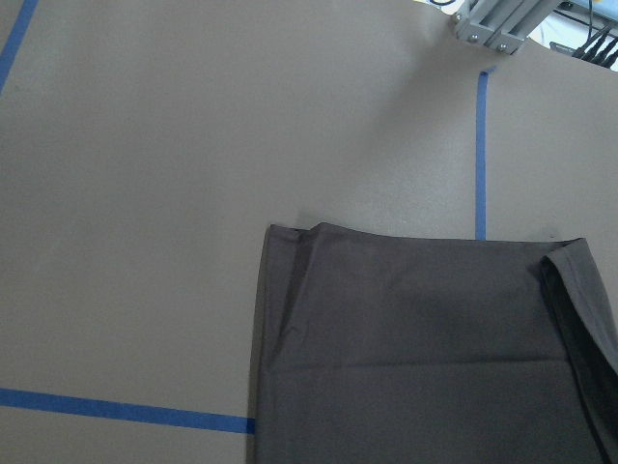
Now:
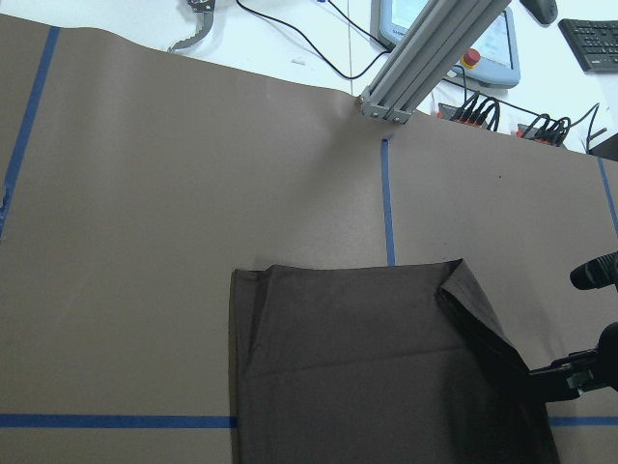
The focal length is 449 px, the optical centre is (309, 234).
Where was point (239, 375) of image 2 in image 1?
[264, 365]
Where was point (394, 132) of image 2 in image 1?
[497, 65]
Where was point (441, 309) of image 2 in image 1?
[544, 304]
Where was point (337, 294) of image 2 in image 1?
[404, 270]
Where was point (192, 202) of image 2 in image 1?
[223, 133]
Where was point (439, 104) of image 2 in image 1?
[551, 44]
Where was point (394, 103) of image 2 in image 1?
[501, 24]
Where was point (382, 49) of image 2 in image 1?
out of view
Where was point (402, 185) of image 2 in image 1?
[503, 134]
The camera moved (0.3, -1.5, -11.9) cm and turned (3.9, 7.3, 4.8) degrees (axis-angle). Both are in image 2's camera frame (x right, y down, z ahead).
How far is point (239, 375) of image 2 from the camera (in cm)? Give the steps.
In image 1: (264, 365)
Lens distortion: small
With the camera's turn undone = (264, 365) rotated by (-3.9, -7.3, -4.8) degrees = (216, 408)
Shift in y = 408 - 375 = 33 px
Pixels from centre = 408 - 234 = 174 px
Depth = (focal length * move down - pixels from centre * move ahead) / shift = (449 * (-1.5) - 174 * (-11.9)) / 33 = (-673.5 - (-2070.6)) / 33 = 1397.1 / 33 = 42.3 cm
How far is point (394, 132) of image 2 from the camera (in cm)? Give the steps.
In image 1: (497, 65)
Lens distortion: small
With the camera's turn undone = (497, 65) rotated by (-3.9, -7.3, -4.8) degrees = (417, 93)
Shift in y = 93 - 132 = -39 px
Pixels from centre = 93 - 234 = -141 px
Depth = (focal length * move down - pixels from centre * move ahead) / shift = (449 * (-1.5) - (-141) * (-11.9)) / (-39) = (-673.5 - 1677.9) / (-39) = -2351.4 / (-39) = 60.3 cm
